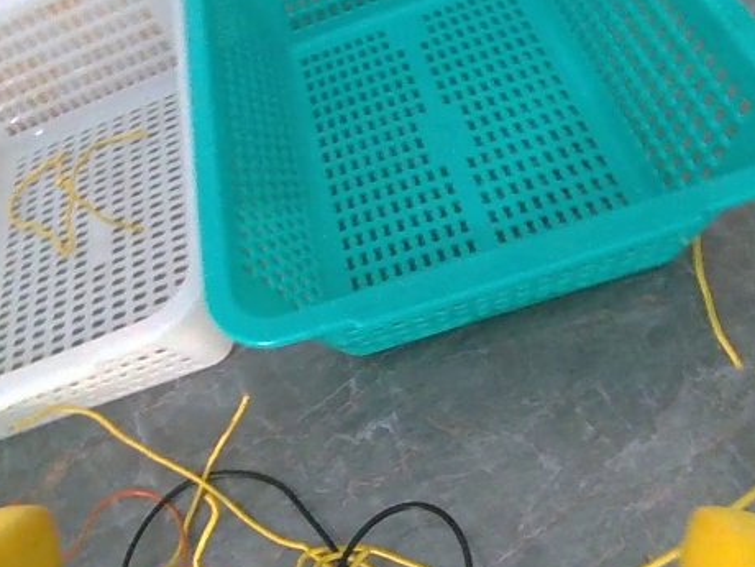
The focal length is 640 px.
Q1. Measure how far the teal basket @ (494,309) is from the gripper's fingertips. Answer in mm. Roughly is fine. Digits only.
A1. 255

